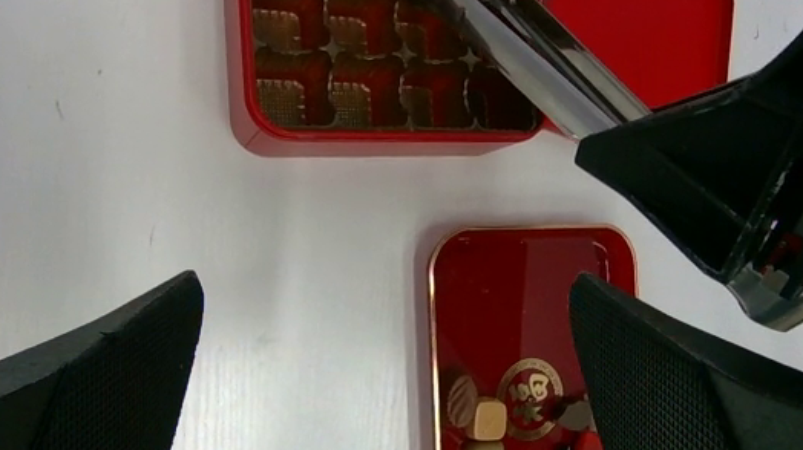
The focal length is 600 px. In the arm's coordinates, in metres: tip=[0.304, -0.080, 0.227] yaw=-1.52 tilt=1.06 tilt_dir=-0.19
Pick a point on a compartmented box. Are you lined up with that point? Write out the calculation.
Compartmented box: pixel (340, 66)
Spot straight below the gripper: (242, 294)
Gap right in the image ~ 0.048 m
Gap up in the image ~ 0.131 m
Image right, in the arm's axes = (cos(yaw), sin(yaw)) = (cos(-1.52), sin(-1.52)) = (0.051, -0.999)
Image up, in the arm's axes = (-sin(yaw), cos(yaw)) = (0.999, 0.051)
Move = gap right * image right + gap up * image up = 0.048 * (0.051, -0.999) + 0.131 * (0.999, 0.051) = (0.133, -0.041) m
Target = tip + move = (0.304, -0.080) + (0.133, -0.041) = (0.437, -0.121) m
Distance to move = sqrt(0.133**2 + (-0.041)**2) = 0.139 m
Lined up (within 0.02 m)? 0.139 >= 0.02, so no
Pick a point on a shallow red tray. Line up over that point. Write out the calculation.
Shallow red tray: pixel (500, 280)
Spot straight below the gripper: (242, 294)
Gap right in the image ~ 0.171 m
Gap up in the image ~ 0.008 m
Image right, in the arm's axes = (cos(yaw), sin(yaw)) = (cos(-1.52), sin(-1.52)) = (0.051, -0.999)
Image up, in the arm's axes = (-sin(yaw), cos(yaw)) = (0.999, 0.051)
Move = gap right * image right + gap up * image up = 0.171 * (0.051, -0.999) + 0.008 * (0.999, 0.051) = (0.017, -0.170) m
Target = tip + move = (0.304, -0.080) + (0.017, -0.170) = (0.321, -0.250) m
Distance to move = sqrt(0.017**2 + (-0.170)**2) = 0.171 m
Lined up to begin with (within 0.02 m)? 0.171 >= 0.02, so no
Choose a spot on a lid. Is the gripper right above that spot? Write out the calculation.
Lid: pixel (650, 9)
Spot straight below the gripper: (242, 294)
Gap right in the image ~ 0.315 m
Gap up in the image ~ 0.227 m
Image right, in the arm's axes = (cos(yaw), sin(yaw)) = (cos(-1.52), sin(-1.52)) = (0.051, -0.999)
Image up, in the arm's axes = (-sin(yaw), cos(yaw)) = (0.999, 0.051)
Move = gap right * image right + gap up * image up = 0.315 * (0.051, -0.999) + 0.227 * (0.999, 0.051) = (0.243, -0.303) m
Target = tip + move = (0.304, -0.080) + (0.243, -0.303) = (0.547, -0.383) m
Distance to move = sqrt(0.243**2 + (-0.303)**2) = 0.388 m
Lined up (within 0.02 m)? 0.388 >= 0.02, so no
